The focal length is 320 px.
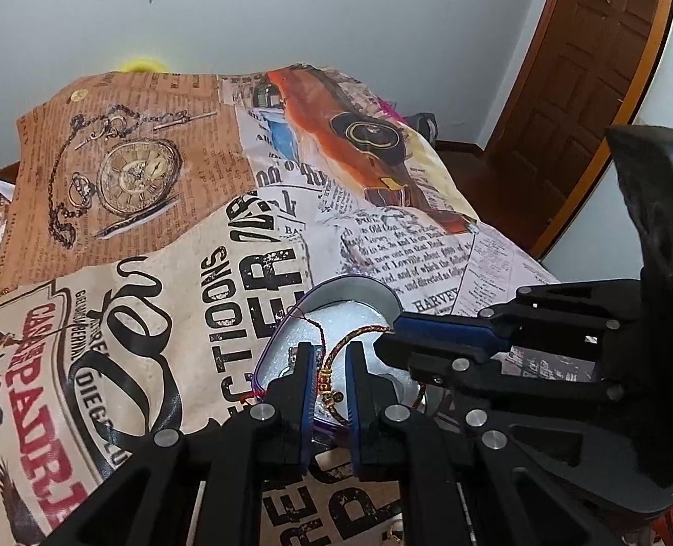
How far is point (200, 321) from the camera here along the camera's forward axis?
17.6cm

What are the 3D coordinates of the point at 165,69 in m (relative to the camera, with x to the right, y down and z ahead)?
(-0.666, -0.798, 0.905)

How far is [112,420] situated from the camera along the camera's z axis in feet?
0.466

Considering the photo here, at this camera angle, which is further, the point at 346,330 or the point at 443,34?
the point at 443,34

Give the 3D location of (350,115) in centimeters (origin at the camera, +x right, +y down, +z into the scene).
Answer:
(2.9, -31.5, 57.4)

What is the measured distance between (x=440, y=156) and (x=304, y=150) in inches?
64.68

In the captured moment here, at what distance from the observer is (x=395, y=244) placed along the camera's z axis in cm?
26.6

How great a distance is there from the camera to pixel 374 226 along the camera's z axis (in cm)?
27.4

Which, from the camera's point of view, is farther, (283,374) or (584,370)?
(584,370)

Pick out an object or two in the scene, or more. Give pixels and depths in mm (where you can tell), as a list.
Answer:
- heart-shaped tin [359, 284]: 196 mm
- red-and-gold thread bracelet [353, 334]
- wooden door [583, 77]

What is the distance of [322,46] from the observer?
110.7 cm

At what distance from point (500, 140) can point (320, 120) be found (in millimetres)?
1750

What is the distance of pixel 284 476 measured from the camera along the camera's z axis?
67 millimetres

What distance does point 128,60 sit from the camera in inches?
31.00

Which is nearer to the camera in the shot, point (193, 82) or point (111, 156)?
point (111, 156)

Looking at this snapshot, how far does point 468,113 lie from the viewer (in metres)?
1.735

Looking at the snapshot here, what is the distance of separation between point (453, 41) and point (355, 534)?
189.6 centimetres

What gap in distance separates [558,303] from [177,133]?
0.481m
